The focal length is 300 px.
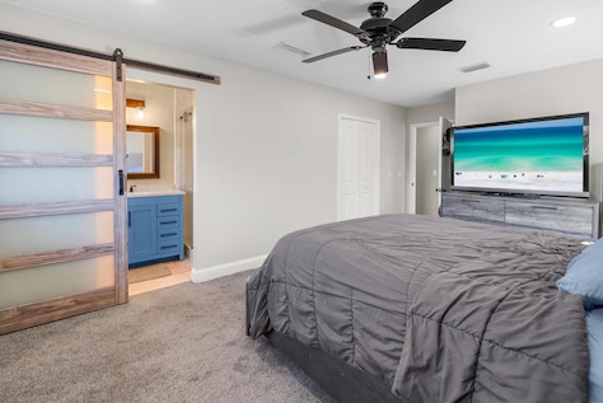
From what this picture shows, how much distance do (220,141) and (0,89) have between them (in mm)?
1750

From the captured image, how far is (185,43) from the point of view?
3.18m

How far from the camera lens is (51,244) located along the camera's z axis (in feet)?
9.46

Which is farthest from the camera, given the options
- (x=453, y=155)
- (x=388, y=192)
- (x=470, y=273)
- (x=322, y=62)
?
(x=388, y=192)

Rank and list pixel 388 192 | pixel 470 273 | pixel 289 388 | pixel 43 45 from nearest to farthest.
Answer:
pixel 470 273
pixel 289 388
pixel 43 45
pixel 388 192

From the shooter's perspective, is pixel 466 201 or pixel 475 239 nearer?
pixel 475 239

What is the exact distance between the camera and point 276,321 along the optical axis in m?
2.02

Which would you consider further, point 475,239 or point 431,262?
point 475,239

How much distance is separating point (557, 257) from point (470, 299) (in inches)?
34.2

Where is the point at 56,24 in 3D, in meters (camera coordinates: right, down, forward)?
(-2.04, -1.52, 2.74)

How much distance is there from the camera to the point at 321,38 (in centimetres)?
279

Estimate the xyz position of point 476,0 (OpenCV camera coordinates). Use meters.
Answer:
(1.31, -1.50, 1.98)

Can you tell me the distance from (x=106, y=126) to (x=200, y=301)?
185cm

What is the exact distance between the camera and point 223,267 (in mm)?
3803

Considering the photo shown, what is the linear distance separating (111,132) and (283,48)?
1832 millimetres

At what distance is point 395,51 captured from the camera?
9.79 ft

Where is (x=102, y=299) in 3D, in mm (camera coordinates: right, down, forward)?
(-1751, 856, 3072)

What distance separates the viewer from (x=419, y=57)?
3111mm

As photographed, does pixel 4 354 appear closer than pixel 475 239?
No

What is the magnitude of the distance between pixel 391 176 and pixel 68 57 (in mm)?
4858

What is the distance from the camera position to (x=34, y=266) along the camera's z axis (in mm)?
2818

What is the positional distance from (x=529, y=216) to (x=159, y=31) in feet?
14.7

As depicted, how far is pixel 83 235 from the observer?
2993 millimetres
